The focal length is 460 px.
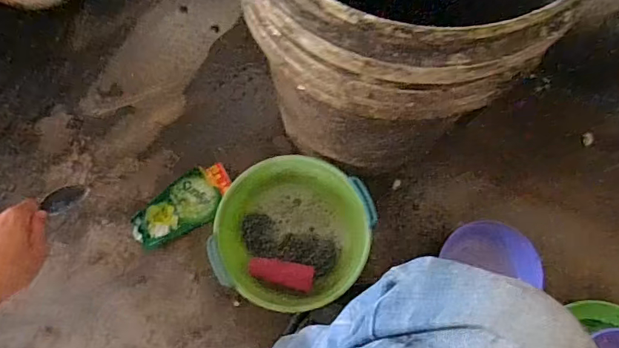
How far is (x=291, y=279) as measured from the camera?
25.15 inches

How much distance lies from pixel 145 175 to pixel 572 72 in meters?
0.695

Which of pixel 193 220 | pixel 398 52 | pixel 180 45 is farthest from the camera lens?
pixel 180 45

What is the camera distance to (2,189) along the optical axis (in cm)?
73.0

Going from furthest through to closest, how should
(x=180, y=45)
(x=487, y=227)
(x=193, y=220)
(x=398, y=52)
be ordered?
(x=180, y=45) > (x=193, y=220) > (x=487, y=227) > (x=398, y=52)

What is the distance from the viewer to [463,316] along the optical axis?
238 mm

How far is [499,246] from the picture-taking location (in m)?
0.644

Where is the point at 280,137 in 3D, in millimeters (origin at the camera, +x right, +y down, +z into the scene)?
(-47, -60, 748)

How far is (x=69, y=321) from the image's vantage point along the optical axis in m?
0.680

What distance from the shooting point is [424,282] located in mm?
265

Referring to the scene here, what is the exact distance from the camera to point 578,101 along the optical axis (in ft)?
2.417

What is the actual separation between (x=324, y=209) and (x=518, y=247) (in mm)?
280

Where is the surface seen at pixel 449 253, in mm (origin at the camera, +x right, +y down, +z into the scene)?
(200, 114, 657)

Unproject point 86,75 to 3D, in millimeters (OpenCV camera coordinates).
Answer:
(-382, -168, 787)

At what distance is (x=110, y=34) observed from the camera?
0.807 metres

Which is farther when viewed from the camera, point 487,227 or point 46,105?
point 46,105

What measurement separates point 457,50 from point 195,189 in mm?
508

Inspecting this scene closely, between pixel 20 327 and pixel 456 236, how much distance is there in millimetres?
647

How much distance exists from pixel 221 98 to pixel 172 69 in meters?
0.102

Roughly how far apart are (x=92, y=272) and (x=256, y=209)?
0.266 m

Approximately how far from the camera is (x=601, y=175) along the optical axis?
0.763m

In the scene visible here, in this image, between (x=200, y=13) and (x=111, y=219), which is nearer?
(x=111, y=219)

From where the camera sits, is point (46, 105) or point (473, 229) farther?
point (46, 105)
